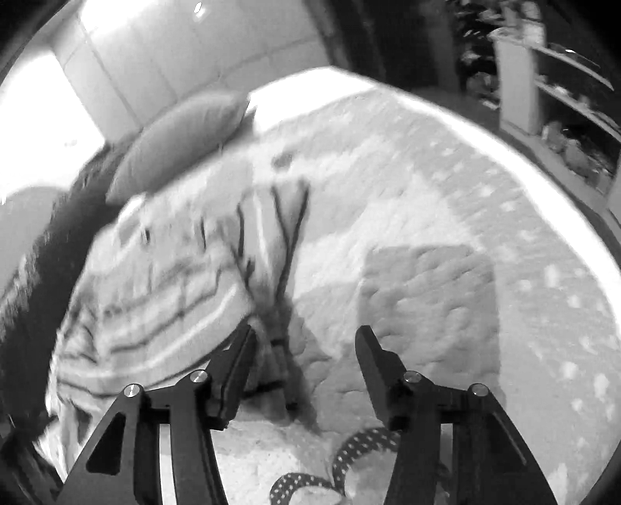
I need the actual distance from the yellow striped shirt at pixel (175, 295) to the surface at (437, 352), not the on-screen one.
roughly 19.8 cm

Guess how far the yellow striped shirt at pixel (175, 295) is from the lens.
roughly 17.8 cm

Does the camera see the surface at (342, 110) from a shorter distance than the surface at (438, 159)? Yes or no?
no

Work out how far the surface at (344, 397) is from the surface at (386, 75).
roughly 324.2 cm

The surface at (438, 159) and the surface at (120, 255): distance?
roughly 57.6 cm

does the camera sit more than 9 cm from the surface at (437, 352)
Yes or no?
yes

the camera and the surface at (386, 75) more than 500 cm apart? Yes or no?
no

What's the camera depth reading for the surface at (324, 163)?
roughly 27.3 cm

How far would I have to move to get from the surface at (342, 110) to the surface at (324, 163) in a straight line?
roughly 19.1 cm

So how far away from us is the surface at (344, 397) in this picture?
roughly 12.4 cm

